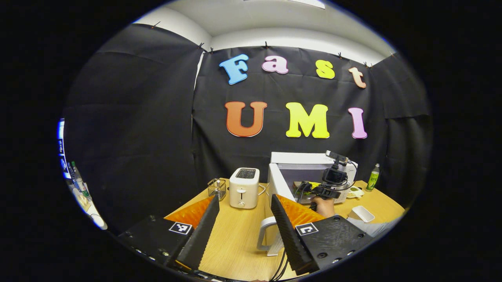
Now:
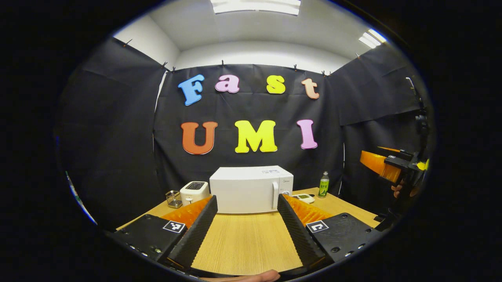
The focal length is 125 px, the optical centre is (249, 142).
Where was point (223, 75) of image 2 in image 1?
[269, 55]
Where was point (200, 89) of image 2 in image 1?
[245, 68]
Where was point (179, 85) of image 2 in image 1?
[221, 64]
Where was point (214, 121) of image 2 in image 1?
[263, 101]
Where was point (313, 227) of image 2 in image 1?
on the gripper
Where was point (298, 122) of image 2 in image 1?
[349, 109]
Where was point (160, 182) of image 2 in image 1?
[196, 167]
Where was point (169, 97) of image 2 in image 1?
[209, 77]
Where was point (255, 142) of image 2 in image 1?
[307, 126]
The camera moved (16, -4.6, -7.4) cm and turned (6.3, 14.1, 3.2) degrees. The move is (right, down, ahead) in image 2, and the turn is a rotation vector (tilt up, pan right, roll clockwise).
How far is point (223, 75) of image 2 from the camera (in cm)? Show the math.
Same point in image 1: (269, 55)
Lens distortion: too large to triangulate
Depth ≈ 100.9 cm
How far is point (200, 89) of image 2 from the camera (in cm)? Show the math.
Same point in image 1: (245, 68)
Lens distortion: too large to triangulate
Depth ≈ 97.7 cm
